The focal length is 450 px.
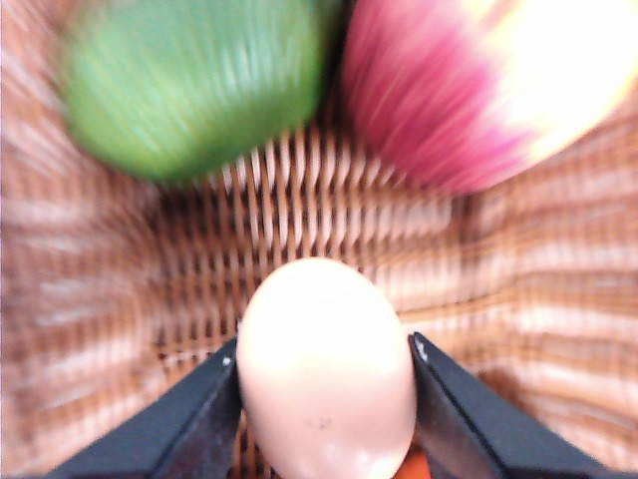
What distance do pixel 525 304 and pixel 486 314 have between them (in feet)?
0.048

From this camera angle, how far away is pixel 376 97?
11.5cm

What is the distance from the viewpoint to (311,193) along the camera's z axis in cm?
16.7

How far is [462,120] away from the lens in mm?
106

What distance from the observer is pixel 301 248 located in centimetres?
16.7

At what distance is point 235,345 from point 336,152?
0.084 m

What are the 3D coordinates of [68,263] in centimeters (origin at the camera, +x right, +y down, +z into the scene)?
(-7.5, 0.7, 13.0)

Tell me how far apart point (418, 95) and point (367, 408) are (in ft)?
0.239

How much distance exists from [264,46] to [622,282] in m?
0.123

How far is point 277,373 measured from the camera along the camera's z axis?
4.01 inches

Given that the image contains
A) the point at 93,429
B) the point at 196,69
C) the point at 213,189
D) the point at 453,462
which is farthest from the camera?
the point at 213,189

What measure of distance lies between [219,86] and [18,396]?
9.2cm

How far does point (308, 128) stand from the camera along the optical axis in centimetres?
16.6

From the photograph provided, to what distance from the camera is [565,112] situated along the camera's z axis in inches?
4.29

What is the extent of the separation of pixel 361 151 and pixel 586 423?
119 millimetres

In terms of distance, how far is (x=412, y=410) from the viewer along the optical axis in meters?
0.108

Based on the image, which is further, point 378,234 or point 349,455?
point 378,234

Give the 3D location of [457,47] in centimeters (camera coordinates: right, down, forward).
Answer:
(2.8, -4.2, 10.0)

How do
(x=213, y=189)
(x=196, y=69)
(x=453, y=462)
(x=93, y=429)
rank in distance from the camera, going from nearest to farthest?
(x=453, y=462) → (x=196, y=69) → (x=93, y=429) → (x=213, y=189)

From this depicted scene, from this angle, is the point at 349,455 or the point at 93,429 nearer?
the point at 349,455

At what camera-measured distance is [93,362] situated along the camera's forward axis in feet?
0.445

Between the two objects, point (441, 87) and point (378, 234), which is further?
point (378, 234)

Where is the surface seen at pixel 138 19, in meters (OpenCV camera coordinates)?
(-0.046, -0.052, 0.108)
